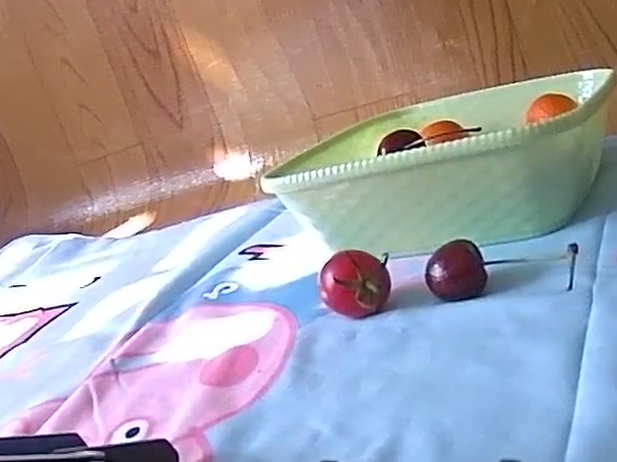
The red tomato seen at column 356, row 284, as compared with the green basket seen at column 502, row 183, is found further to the left in the image.
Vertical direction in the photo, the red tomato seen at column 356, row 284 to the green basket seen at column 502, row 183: up.
